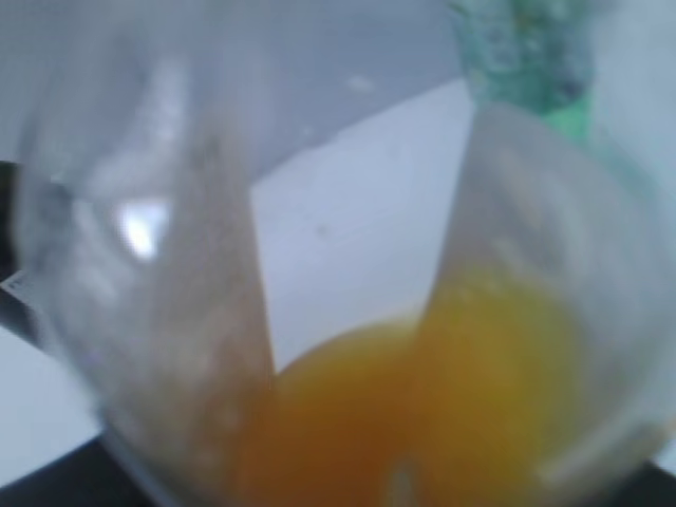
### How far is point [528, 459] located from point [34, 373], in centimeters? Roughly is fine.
about 35 centimeters

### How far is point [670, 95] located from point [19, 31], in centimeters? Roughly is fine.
about 40 centimeters

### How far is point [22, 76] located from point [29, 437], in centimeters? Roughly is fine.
about 22 centimeters

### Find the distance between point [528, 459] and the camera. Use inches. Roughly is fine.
about 3 inches

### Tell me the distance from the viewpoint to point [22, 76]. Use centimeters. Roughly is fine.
about 34 centimeters

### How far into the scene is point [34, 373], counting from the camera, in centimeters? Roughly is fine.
about 35 centimeters

